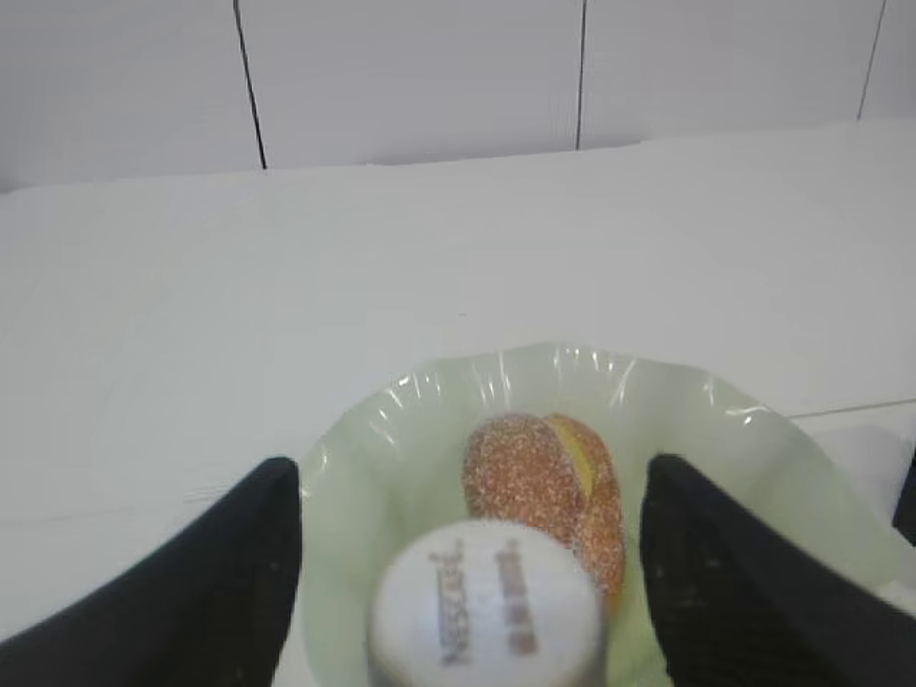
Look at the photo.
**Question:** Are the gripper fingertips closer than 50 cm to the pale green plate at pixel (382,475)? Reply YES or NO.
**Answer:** YES

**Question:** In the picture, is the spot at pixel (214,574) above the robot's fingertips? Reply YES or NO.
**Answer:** NO

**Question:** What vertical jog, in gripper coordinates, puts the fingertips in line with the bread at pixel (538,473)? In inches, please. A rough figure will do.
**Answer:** down: 3

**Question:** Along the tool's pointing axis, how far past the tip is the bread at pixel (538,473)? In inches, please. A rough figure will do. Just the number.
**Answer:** 5

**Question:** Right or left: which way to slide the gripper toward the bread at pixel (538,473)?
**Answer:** right

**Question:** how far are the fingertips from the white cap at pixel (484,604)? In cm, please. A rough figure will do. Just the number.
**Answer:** 3

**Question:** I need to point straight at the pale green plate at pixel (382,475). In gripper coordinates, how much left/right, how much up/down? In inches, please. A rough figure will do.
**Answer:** left: 1 and down: 4

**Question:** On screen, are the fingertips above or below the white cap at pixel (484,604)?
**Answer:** above

